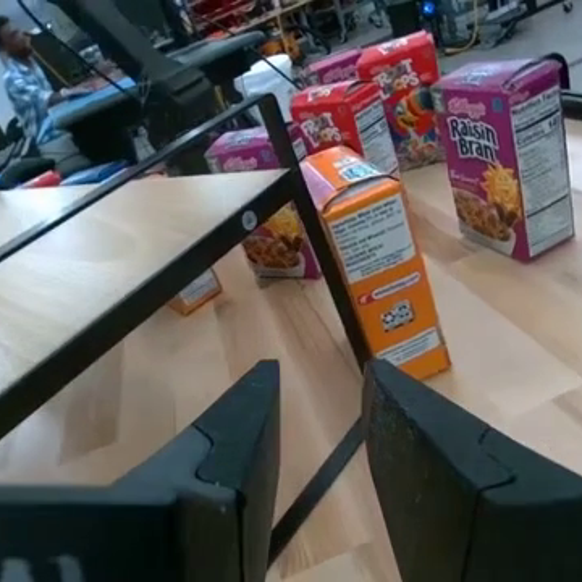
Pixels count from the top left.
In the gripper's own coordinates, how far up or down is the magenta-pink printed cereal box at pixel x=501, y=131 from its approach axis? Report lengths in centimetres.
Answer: up: 3.6 centimetres
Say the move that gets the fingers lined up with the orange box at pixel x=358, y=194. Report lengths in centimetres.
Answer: right: 2.9 centimetres; up: 1.2 centimetres
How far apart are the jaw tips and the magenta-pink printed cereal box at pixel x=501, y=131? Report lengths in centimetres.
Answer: roughly 27.6 centimetres
